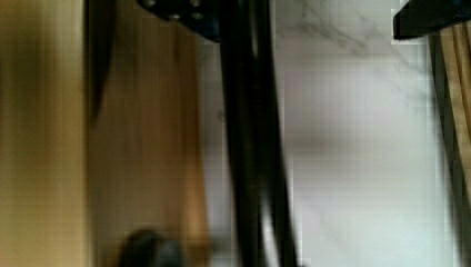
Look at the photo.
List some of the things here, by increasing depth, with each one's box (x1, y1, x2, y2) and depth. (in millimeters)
1. wooden cabinet: [0, 0, 209, 267], 100 mm
2. black glossy tube: [220, 0, 298, 267], 114 mm
3. black round object: [118, 229, 184, 267], 115 mm

